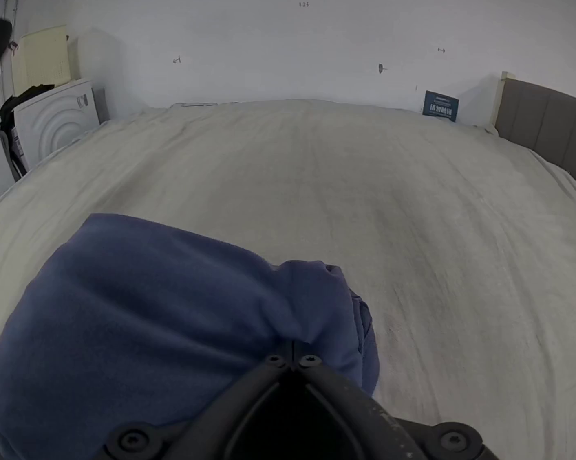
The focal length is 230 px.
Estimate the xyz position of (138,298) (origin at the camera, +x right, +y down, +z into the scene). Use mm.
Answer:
(-78, 34, 101)

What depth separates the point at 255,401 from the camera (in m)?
0.06

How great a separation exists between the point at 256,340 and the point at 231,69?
1191 millimetres

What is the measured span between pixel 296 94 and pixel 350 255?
1.02m

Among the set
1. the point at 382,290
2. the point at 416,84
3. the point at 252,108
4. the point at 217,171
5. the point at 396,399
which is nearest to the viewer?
the point at 396,399

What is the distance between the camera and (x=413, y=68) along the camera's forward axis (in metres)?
0.77

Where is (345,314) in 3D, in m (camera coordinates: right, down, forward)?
(0.028, 0.041, 0.104)

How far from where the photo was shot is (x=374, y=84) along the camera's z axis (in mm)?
860

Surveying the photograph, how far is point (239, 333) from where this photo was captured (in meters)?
0.10

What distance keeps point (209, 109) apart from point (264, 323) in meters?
0.88

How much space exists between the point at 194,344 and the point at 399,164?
1.088ft

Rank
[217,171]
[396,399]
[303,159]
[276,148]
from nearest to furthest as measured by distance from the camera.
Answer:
1. [396,399]
2. [217,171]
3. [303,159]
4. [276,148]

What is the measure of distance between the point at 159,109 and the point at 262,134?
2.944 feet

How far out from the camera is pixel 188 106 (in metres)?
0.92

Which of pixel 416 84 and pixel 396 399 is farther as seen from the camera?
pixel 416 84

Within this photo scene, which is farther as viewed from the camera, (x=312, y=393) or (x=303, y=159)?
(x=303, y=159)

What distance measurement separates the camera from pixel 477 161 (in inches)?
13.41

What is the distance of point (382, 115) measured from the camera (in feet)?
2.09

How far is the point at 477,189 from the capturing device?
257mm

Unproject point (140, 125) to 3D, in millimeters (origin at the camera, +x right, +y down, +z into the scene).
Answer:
(-510, -365, 649)

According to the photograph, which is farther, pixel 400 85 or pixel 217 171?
pixel 400 85

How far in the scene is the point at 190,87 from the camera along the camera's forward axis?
3.272 ft

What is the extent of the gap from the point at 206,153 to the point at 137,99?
125.1 cm
